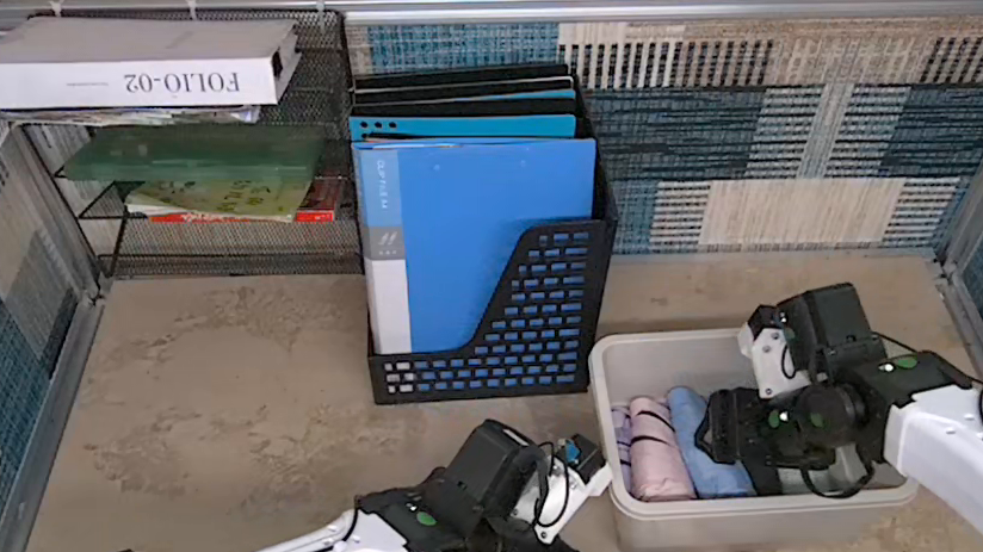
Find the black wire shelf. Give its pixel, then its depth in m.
(161, 192), 1.026 m
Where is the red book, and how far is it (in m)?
(321, 203), 1.025 m
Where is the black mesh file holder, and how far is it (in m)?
(546, 335), 1.007 m
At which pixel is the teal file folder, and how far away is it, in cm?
(372, 125), 94.1 cm
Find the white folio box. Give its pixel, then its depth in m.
(263, 55), 0.809 m
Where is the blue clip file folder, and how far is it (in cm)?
(443, 222), 94.2 cm
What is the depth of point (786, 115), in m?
1.106
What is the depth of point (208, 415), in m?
1.081
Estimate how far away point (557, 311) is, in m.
0.983
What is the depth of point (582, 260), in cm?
92.6
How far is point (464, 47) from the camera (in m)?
1.024
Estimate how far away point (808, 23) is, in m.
1.014
